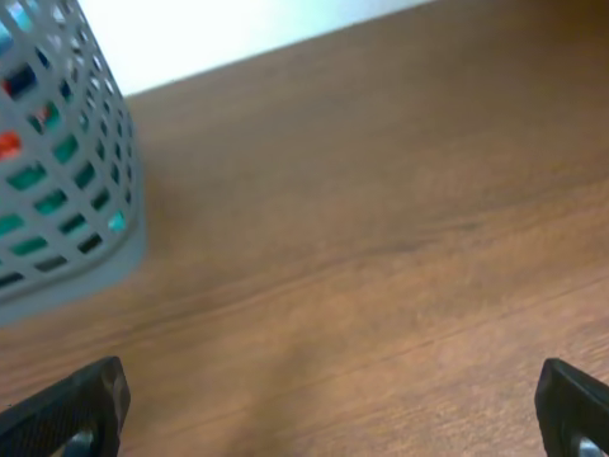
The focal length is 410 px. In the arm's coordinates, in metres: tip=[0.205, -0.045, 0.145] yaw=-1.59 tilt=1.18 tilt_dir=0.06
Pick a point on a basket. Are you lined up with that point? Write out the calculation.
Basket: pixel (26, 166)
Going straight down, the gripper lands: below the picture
Gap right in the picture ≈ -0.198 m
Gap up in the picture ≈ 0.156 m
Picture right, in the arm's axes = (cos(yaw), sin(yaw)) = (cos(-1.59), sin(-1.59)) = (-0.019, -1.000)
Picture up, in the arm's axes = (-sin(yaw), cos(yaw)) = (1.000, -0.019)
Move = gap right × picture right + gap up × picture up = -0.198 × (-0.019, -1.000) + 0.156 × (1.000, -0.019) = (0.160, 0.195) m
New position = tip + move = (0.205, -0.045) + (0.160, 0.195) = (0.365, 0.150) m
Length of the move = √(0.160² + 0.195²) = 0.252 m
Lined up (within 0.02 m)? 0.252 ≥ 0.02, so no
